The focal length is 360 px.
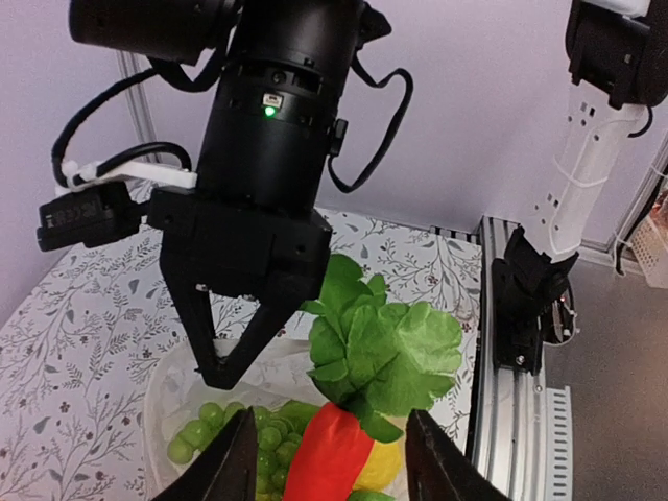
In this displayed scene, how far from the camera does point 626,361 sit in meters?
0.391

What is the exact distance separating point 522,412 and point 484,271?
0.240 m

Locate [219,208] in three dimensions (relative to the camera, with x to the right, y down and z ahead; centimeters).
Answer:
(-3.7, -1.3, 11.5)

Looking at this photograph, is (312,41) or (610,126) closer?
(312,41)

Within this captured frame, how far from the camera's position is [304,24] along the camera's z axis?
12.3cm

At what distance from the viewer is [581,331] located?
0.436 m

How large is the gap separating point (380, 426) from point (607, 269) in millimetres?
621

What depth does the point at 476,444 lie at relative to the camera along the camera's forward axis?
337 millimetres

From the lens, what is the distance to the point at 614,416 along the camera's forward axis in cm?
33.3

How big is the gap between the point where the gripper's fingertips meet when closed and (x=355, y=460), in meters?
0.099

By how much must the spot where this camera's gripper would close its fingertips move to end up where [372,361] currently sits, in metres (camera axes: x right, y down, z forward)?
(0.019, 0.002, 0.064)

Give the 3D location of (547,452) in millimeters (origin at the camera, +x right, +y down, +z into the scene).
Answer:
(254, 242, 315)

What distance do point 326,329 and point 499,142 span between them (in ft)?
1.675

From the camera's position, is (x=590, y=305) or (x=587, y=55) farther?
(x=590, y=305)

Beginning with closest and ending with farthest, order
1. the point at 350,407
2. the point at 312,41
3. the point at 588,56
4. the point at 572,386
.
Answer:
the point at 312,41
the point at 350,407
the point at 588,56
the point at 572,386

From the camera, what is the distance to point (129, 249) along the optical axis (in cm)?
54.8

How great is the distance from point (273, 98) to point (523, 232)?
13.78 inches

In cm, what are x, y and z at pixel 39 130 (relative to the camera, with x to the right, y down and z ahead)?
(-50.2, -19.8, 44.8)

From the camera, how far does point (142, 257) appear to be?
537 millimetres

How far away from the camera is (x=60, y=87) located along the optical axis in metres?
0.463

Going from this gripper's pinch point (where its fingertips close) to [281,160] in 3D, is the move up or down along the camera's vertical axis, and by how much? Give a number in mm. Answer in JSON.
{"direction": "up", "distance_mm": 85}

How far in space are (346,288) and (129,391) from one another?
0.362 m

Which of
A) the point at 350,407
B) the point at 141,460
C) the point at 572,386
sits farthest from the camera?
the point at 572,386

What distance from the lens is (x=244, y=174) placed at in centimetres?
13.3

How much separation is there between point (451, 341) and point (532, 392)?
33.0 cm

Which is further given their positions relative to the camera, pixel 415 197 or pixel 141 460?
pixel 415 197

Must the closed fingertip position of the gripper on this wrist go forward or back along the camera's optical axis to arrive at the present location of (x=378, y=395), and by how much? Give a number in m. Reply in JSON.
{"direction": "forward", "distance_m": 0.062}
